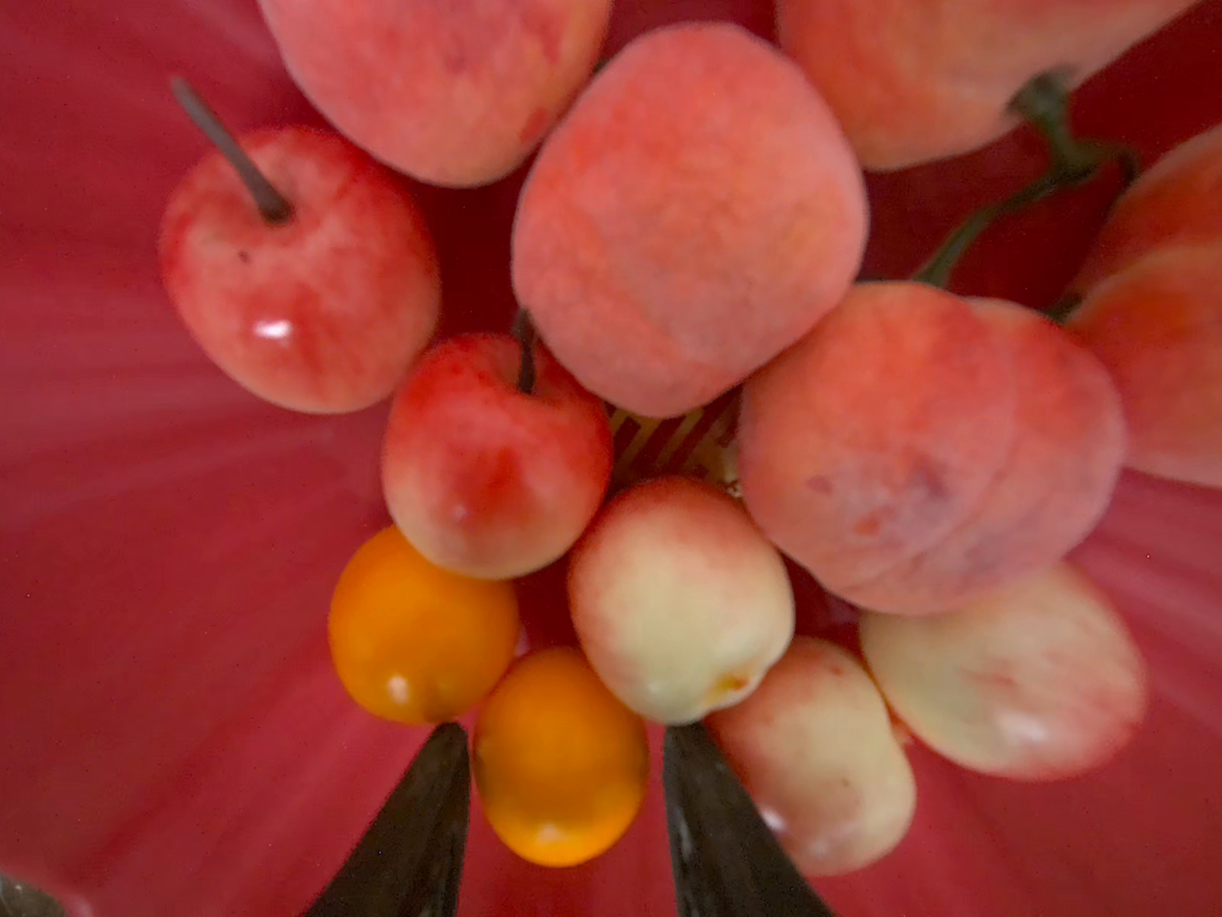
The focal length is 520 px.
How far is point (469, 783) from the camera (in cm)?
9.1
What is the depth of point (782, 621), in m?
0.07
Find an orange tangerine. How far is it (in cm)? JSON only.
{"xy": [557, 793], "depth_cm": 7.5}
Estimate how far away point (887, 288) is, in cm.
6.2
